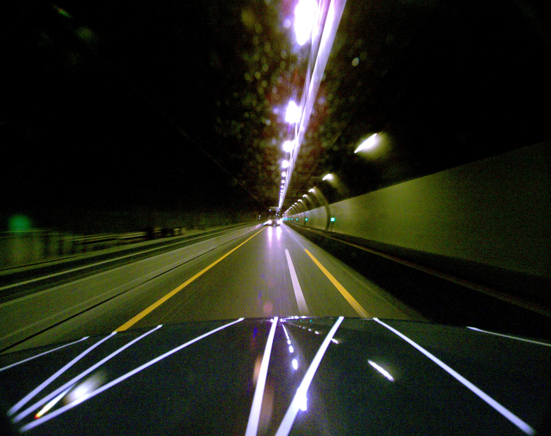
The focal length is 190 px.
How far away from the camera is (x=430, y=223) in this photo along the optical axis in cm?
765

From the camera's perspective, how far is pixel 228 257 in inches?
330

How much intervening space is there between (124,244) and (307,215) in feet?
108

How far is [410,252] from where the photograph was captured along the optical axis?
27.4 feet

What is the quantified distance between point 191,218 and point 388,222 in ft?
70.5

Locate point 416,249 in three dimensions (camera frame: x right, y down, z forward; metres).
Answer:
(5.91, 1.22, 8.18)

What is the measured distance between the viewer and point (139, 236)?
13.5 m

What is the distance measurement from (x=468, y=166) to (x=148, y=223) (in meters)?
19.5

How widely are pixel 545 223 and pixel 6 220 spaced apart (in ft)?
56.3

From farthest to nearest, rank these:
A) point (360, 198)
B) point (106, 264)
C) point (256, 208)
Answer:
point (256, 208)
point (360, 198)
point (106, 264)

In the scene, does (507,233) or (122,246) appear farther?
(122,246)

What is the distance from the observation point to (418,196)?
8176 millimetres

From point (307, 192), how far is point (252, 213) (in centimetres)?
5168

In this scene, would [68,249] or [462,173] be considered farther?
[68,249]

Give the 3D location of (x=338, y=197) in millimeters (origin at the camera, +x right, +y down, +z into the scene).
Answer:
(5729, -2075, 17863)

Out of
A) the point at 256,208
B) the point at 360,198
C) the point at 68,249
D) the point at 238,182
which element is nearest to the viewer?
the point at 68,249

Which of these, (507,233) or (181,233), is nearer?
(507,233)

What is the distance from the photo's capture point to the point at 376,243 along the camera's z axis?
1137cm

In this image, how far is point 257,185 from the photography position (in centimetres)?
3801

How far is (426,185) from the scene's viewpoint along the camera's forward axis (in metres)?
7.57

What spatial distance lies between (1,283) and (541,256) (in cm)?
1407

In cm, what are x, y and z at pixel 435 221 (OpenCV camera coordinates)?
(607, 3, 737)

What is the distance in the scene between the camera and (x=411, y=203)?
340 inches
